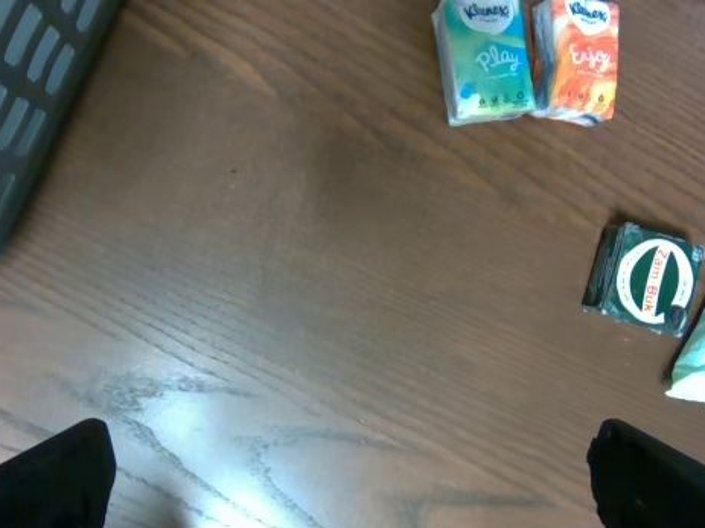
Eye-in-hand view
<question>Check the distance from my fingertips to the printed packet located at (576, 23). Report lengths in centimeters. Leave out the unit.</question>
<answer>31.3</answer>
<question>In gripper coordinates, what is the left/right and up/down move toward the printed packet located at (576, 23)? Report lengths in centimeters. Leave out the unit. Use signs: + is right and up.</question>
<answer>(14.1, 7.9)</answer>
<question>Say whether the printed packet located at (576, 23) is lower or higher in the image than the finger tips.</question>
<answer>Higher.</answer>
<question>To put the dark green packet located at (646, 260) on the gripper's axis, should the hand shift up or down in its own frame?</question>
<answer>down</answer>
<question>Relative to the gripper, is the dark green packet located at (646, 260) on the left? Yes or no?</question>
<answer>No.</answer>
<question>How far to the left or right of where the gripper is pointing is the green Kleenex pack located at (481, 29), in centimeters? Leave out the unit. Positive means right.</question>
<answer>8.2</answer>
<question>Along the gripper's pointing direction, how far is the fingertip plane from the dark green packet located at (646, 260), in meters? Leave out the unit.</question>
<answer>0.224</answer>
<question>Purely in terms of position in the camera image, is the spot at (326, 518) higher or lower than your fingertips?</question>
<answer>Lower.</answer>
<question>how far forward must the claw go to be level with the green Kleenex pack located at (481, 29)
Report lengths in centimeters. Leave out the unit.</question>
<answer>26.4</answer>
